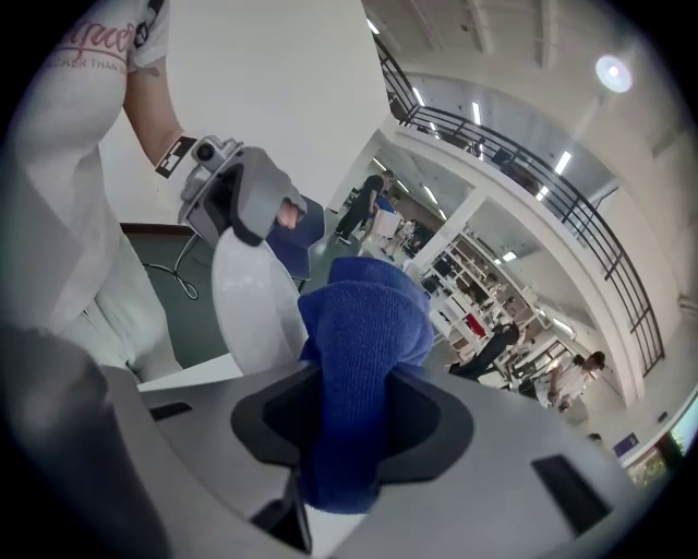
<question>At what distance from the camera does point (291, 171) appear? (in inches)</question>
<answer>52.6</answer>
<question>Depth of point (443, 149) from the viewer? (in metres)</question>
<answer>2.329</answer>
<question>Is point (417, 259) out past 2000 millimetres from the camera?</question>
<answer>Yes.</answer>
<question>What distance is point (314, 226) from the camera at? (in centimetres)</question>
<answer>126.0</answer>
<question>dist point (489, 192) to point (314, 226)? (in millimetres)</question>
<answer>2843</answer>
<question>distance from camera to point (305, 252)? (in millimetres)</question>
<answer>1329</answer>
